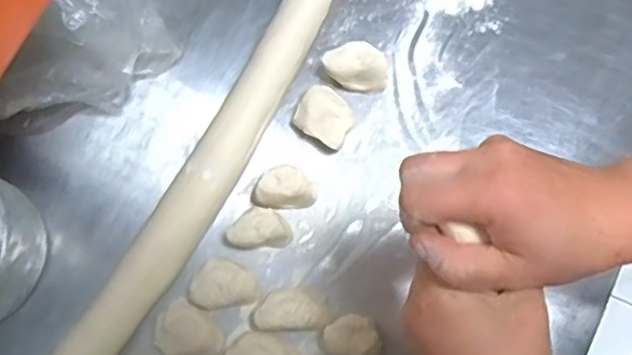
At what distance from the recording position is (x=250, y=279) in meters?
0.520

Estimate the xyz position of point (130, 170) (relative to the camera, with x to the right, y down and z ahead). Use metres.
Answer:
(-0.175, -0.007, 0.575)

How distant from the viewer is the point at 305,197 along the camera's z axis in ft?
1.756

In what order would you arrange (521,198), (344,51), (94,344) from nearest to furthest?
(521,198) < (94,344) < (344,51)

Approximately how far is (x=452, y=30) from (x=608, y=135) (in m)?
0.177

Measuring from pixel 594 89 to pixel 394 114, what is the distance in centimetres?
19.0

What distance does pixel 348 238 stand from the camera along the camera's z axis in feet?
1.840

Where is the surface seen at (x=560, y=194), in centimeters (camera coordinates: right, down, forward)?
(12.5, 0.9, 31.2)

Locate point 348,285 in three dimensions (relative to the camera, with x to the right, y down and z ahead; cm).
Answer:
(3.0, 9.7, 54.7)

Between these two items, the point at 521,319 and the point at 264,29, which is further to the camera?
the point at 264,29

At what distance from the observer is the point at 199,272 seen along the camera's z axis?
1.734 ft

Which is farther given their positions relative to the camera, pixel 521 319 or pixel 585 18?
pixel 585 18

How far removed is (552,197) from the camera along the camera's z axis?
310 mm

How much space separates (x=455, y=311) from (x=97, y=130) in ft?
1.326

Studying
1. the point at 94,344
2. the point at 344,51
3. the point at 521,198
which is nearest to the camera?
the point at 521,198

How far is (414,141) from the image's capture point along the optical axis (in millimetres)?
583

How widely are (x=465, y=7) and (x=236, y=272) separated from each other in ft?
1.115

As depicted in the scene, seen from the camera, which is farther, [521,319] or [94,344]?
[94,344]

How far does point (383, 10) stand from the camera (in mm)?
604

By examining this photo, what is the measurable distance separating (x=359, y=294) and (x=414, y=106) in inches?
7.36

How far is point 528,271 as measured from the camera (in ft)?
1.021

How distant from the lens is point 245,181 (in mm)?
576

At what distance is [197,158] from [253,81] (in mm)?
88
